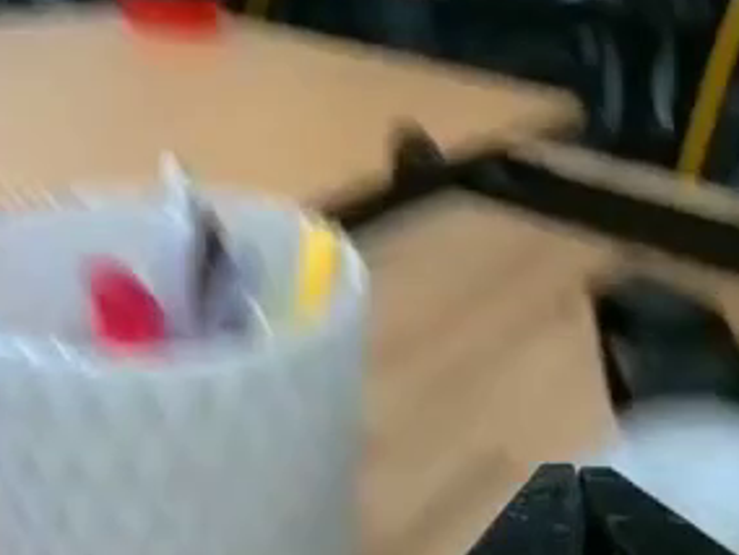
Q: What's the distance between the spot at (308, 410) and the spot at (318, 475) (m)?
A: About 0.024 metres
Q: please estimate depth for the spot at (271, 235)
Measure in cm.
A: About 28.0 centimetres
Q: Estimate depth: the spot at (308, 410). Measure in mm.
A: About 224 millimetres
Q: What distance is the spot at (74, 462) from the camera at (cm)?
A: About 20.9 centimetres
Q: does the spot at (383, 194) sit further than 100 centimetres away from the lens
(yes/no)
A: No
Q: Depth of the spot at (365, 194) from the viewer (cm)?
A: About 64.0 centimetres
